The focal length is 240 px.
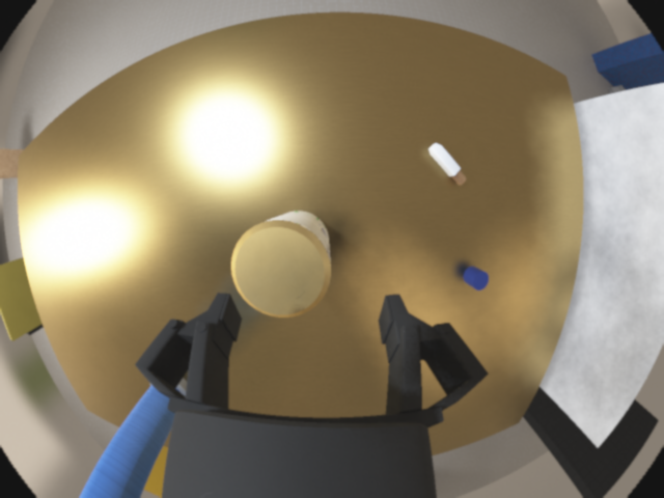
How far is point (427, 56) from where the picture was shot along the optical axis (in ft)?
0.723

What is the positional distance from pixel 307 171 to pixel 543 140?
36.4cm

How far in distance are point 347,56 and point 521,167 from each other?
0.907 feet

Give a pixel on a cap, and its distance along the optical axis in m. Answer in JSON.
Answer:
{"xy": [476, 278], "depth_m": 0.255}

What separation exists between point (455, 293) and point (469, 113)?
236mm

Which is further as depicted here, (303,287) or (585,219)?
(585,219)

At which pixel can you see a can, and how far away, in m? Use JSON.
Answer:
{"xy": [283, 265], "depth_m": 0.145}

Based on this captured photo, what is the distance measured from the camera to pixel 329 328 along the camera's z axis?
0.289 m

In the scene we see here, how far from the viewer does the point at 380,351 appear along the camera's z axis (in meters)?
0.299

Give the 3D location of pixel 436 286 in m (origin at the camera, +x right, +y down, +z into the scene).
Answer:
(0.132, 0.048, 0.282)

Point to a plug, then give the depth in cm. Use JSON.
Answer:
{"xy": [447, 163], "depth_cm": 23.8}

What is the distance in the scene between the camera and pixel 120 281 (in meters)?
0.270

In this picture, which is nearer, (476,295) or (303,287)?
(303,287)

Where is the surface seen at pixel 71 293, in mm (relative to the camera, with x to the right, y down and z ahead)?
(-533, 90, 273)

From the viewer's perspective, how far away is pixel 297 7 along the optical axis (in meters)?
0.808

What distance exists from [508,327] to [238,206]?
0.435m

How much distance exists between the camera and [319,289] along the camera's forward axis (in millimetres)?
149

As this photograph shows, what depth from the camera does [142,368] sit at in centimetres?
6.5

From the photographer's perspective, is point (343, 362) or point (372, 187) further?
point (343, 362)

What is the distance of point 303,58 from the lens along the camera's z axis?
0.221 meters
